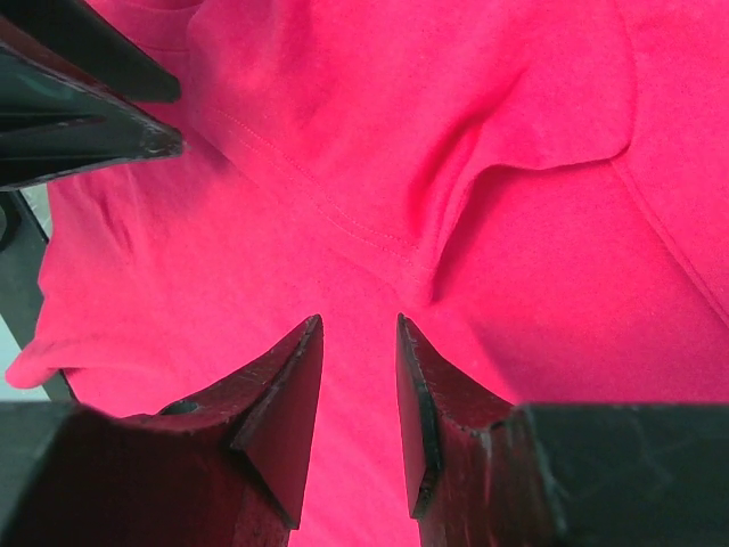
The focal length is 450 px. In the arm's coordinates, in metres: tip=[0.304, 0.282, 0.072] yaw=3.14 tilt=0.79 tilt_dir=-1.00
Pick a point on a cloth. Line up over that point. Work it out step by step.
Cloth: pixel (499, 171)
Where the gripper would land: (420, 289)
Gap right in the image ≈ 0.031 m
Gap up in the image ≈ 0.050 m
Image right, in the arm's axes = (cos(yaw), sin(yaw)) = (cos(3.14), sin(3.14)) = (-1.000, 0.002)
Image up, in the arm's axes = (-sin(yaw), cos(yaw)) = (-0.002, -1.000)
Move = gap right × image right + gap up × image up = 0.031 × (-1.000, 0.002) + 0.050 × (-0.002, -1.000) = (-0.031, -0.050) m
New position = tip + move = (0.304, 0.282) + (-0.031, -0.050) = (0.273, 0.232) m
Length of the move = √((-0.031)² + (-0.050)²) = 0.059 m
Lined up before the move (within 0.02 m)? 0.059 ≥ 0.02, so no
